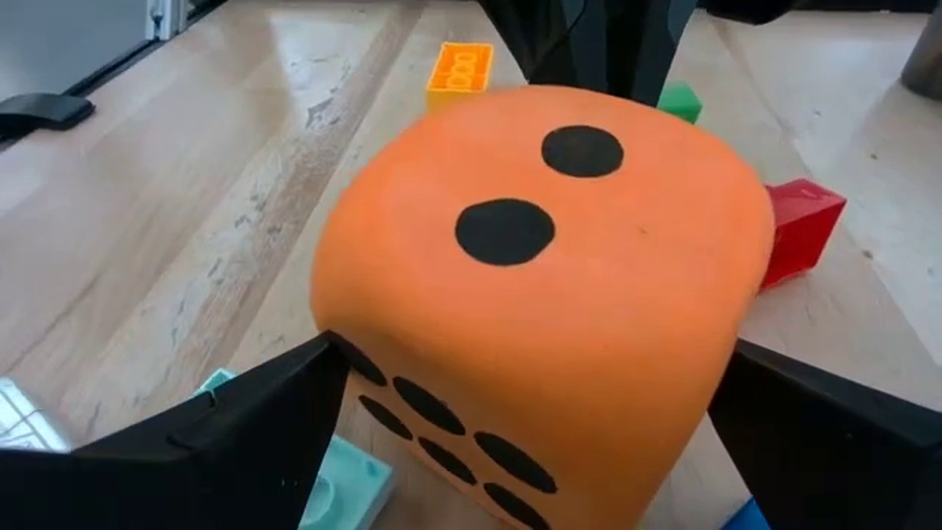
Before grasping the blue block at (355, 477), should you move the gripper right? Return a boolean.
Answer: false
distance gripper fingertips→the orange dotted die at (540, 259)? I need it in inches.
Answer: 1.7 in
